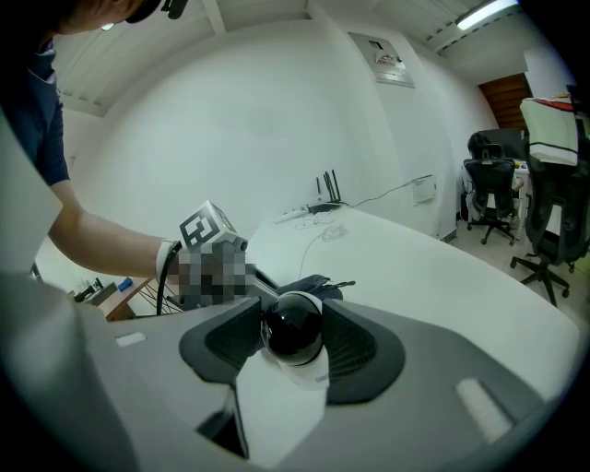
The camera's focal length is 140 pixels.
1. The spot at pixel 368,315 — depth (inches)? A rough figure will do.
Its depth is about 3 in.
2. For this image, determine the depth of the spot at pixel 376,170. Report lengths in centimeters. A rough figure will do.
The camera is 86 cm from the spot at pixel 376,170.
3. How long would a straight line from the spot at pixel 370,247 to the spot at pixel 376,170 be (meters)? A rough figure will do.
It's about 0.81 m.
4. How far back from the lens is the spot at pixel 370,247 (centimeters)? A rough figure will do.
It's roughly 34 cm from the lens.
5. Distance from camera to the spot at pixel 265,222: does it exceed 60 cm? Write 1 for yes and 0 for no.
1
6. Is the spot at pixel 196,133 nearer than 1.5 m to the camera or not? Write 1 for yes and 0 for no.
1
